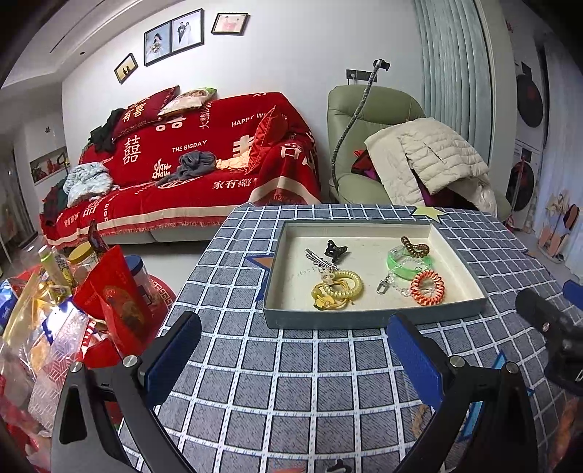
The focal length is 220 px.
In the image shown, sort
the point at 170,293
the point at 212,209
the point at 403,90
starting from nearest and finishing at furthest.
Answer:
the point at 170,293, the point at 212,209, the point at 403,90

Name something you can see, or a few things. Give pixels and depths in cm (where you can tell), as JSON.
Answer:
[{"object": "shallow grey tray", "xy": [375, 318], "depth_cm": 22.7}, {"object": "green bangle", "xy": [405, 263]}, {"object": "red-covered sofa", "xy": [190, 163], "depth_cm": 123.7}, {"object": "green armchair", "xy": [364, 120], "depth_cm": 117.4}, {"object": "brown coil tie", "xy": [415, 248]}, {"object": "yellow coil tie", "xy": [340, 287]}]

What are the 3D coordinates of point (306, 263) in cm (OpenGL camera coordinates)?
(1.9, -2.2, -34.9)

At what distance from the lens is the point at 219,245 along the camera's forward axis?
0.40 meters

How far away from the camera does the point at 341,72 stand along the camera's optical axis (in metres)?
1.36

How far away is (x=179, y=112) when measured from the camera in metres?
1.35

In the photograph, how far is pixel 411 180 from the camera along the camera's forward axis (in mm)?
688

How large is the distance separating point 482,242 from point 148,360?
56.8cm

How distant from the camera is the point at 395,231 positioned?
395 millimetres

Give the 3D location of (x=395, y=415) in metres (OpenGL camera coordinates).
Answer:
(0.094, -0.153, -0.149)

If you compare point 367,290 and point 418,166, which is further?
point 418,166

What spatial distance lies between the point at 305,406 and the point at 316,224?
301 millimetres

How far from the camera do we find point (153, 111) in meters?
1.31

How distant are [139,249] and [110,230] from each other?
301mm

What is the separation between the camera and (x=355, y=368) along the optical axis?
7.88 inches

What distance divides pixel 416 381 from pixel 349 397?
5.30 inches

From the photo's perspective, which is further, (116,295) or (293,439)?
(116,295)

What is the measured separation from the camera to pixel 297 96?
4.893ft
